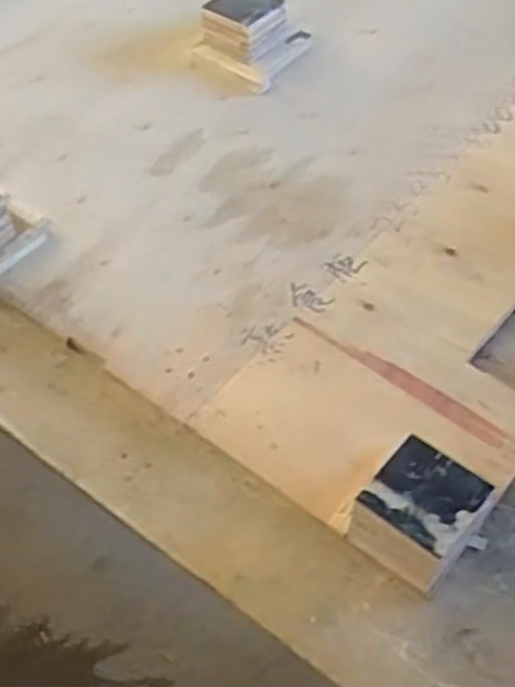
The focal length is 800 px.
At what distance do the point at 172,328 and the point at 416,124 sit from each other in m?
0.472

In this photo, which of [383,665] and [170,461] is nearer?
[383,665]

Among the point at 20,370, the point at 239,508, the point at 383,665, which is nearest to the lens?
the point at 383,665

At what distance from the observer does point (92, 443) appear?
79.3 cm

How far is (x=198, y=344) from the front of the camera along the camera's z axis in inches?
33.22

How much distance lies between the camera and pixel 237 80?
1.141 m

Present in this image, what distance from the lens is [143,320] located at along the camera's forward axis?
33.75 inches

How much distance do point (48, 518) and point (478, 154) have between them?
0.877 m

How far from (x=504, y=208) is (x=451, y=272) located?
0.135 meters

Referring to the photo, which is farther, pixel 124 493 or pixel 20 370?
pixel 20 370

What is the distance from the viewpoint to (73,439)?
0.795 m

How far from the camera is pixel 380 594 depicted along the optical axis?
2.303ft

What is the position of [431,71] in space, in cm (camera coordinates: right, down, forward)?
(25.1, -39.0, 117.8)

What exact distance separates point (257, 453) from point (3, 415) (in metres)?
0.265

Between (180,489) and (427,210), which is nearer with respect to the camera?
(180,489)

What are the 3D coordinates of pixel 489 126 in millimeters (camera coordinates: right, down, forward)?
(318, -297, 1117)

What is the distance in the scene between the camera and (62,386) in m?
0.842

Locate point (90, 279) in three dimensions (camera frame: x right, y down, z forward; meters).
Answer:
(-0.186, -0.070, 0.897)

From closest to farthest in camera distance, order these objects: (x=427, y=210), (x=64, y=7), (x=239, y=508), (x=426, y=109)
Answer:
(x=239, y=508)
(x=427, y=210)
(x=426, y=109)
(x=64, y=7)

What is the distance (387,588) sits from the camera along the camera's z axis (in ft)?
2.314

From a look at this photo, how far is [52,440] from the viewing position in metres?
0.794

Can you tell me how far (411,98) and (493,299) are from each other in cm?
36.7

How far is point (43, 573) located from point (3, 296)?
1.841 feet
